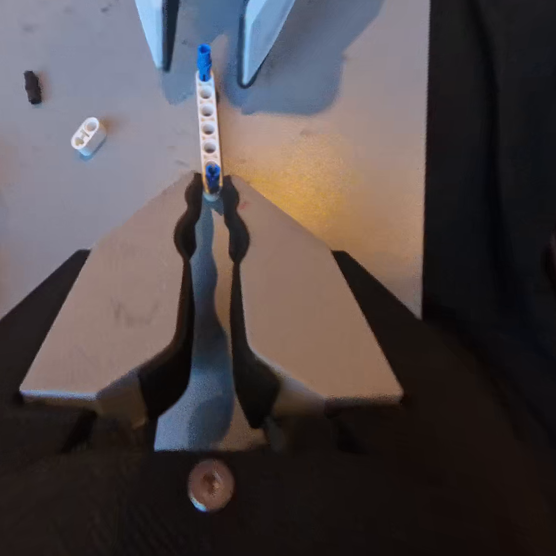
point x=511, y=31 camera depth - 24 centimetres.
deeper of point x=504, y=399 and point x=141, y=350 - Point x=504, y=399.
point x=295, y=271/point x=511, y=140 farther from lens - Point x=511, y=140.
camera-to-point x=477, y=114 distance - 24 centimetres.
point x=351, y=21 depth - 15 centimetres.
